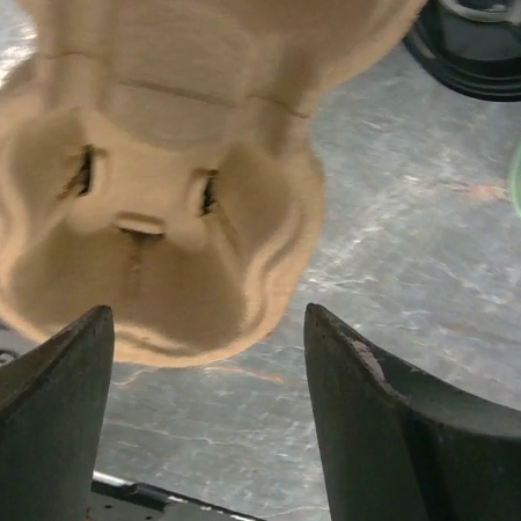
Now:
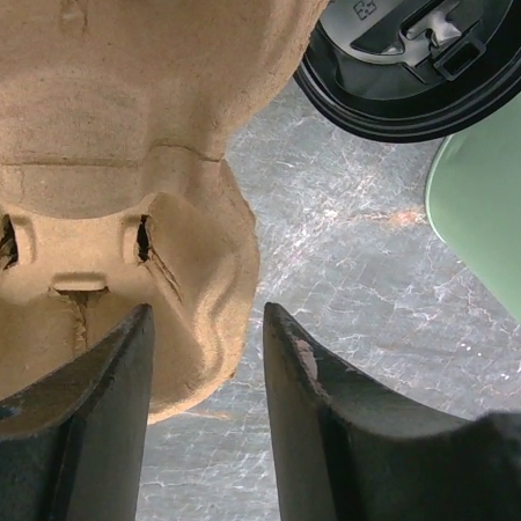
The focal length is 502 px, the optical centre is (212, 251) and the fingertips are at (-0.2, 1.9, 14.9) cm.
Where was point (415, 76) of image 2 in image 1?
[518, 37]
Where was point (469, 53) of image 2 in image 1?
out of view
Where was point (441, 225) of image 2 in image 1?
out of view
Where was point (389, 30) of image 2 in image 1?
out of view
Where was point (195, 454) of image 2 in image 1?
[245, 415]
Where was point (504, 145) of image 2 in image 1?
out of view
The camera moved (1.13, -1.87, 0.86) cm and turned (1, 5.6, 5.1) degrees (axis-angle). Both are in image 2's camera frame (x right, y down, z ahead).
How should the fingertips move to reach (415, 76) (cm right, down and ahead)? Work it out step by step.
Same point in image 1: (518, 37)
Lens distortion: small
With the camera's turn undone = (518, 37) rotated by (-1, -5.6, -5.1) degrees = (434, 35)
Shift in y = 35 - 76 = -41 px
Pixels from centre = 35 - 251 = -216 px
Depth = (focal length × move down - pixels from centre × move ahead) / shift = (502 × (-1.87) - (-216) × 0.86) / (-41) = (-938.74 - (-185.76)) / (-41) = -752.98 / (-41) = 18.4 cm
Right of the camera = (x - centre x) × depth / focal length = (415 - 212) × 18.4 / 502 = 7.4 cm
Down from the camera = (y - centre y) × depth / focal length = (76 - 251) × 18.4 / 502 = -6.4 cm
Offset = (right, down, depth) - fingertips = (7.4, -6.4, 18.4) - (-0.2, 1.9, 14.9) = (7.6, -8.3, 3.5) cm
Between the fingers? no
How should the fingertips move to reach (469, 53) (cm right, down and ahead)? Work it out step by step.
Same point in image 1: out of view, so can't triangulate
Depth ≈ 17.0 cm
Right of the camera = (x - centre x) × depth / focal length = (469 - 212) × 17.0 / 502 = 8.7 cm
Down from the camera = (y - centre y) × depth / focal length = (53 - 251) × 17.0 / 502 = -6.7 cm
Offset = (right, down, depth) - fingertips = (8.7, -6.7, 17.0) - (-0.2, 1.9, 14.9) = (8.9, -8.6, 2.1) cm
Between the fingers? no
